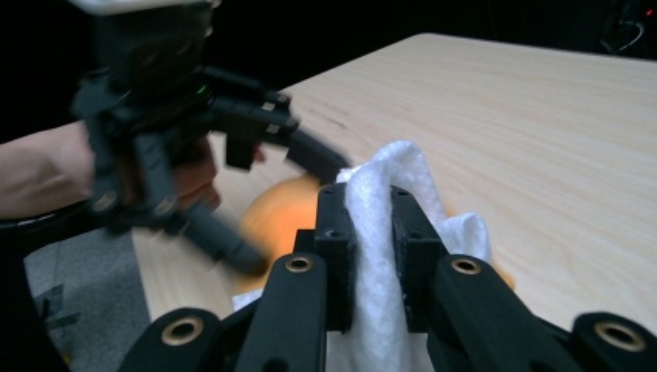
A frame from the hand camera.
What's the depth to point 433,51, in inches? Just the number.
23

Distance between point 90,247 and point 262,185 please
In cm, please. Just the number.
147

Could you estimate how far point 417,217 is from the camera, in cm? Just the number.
9

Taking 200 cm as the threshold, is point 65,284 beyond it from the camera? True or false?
false

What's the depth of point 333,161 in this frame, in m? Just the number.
0.18

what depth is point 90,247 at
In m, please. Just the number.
1.44

